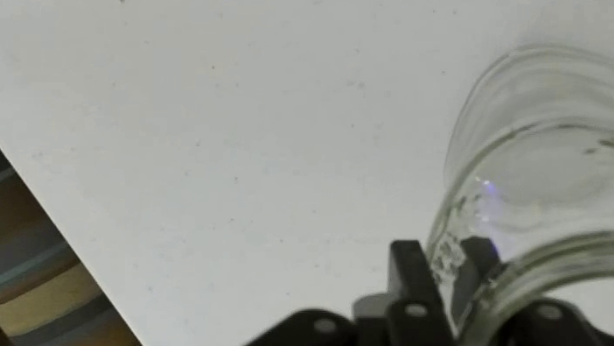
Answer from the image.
[INFO] camera range to pixel column 309, row 90: 286 millimetres
[INFO] camera range to pixel column 235, row 199: 315 millimetres
[INFO] camera range to pixel column 429, row 34: 265 millimetres
[INFO] camera range to pixel column 611, row 25: 248 millimetres
[INFO] camera range to pixel column 377, row 200: 297 millimetres
[INFO] camera range to pixel column 143, row 337: 362 millimetres
[INFO] spatial distance pixel column 423, row 230 to pixel column 309, row 90: 84 millimetres
